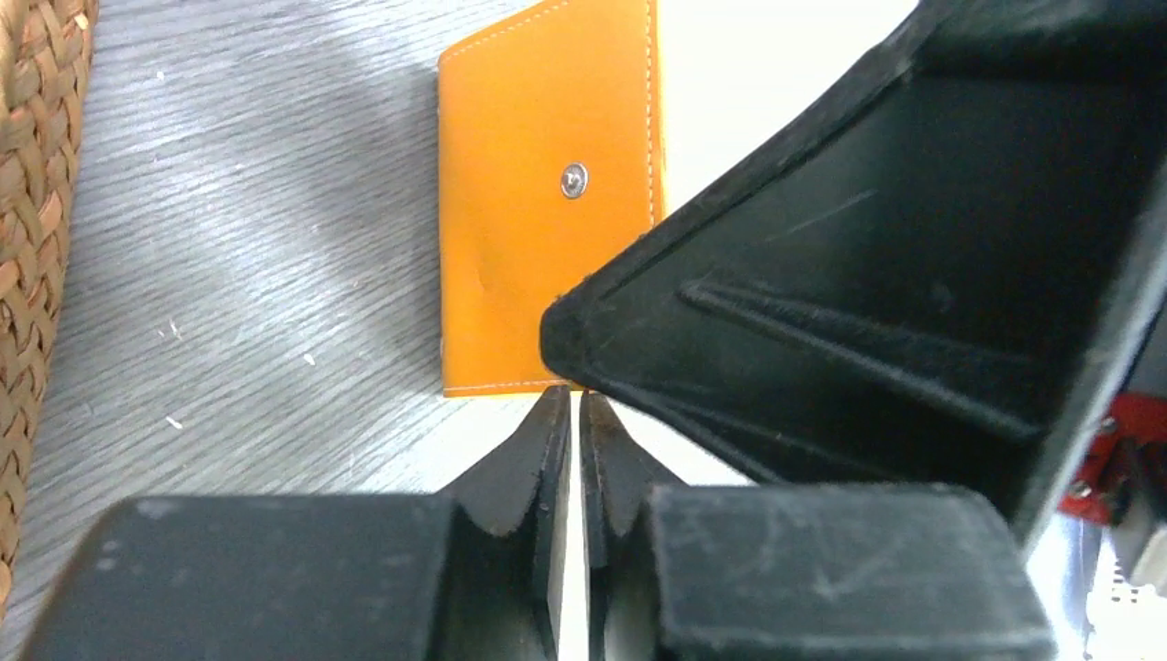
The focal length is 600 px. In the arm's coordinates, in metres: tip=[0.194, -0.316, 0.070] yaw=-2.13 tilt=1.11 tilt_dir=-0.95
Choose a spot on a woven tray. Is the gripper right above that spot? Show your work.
Woven tray: at (46, 35)
Spot straight below the gripper: (465, 402)
Error right in the picture ≈ -0.103 m
Error up in the picture ≈ 0.062 m
Picture right, in the arm's axes = (cos(yaw), sin(yaw)) = (cos(-2.13), sin(-2.13)) = (-0.531, -0.848)
Picture up, in the arm's axes = (-sin(yaw), cos(yaw)) = (0.848, -0.531)
Move = error right × picture right + error up × picture up = -0.103 × (-0.531, -0.848) + 0.062 × (0.848, -0.531) = (0.107, 0.054) m
New position = tip + move = (0.194, -0.316) + (0.107, 0.054) = (0.301, -0.262) m
Distance to move = √(0.107² + 0.054²) = 0.120 m
Lined up (within 0.02 m)? 0.120 ≥ 0.02, so no
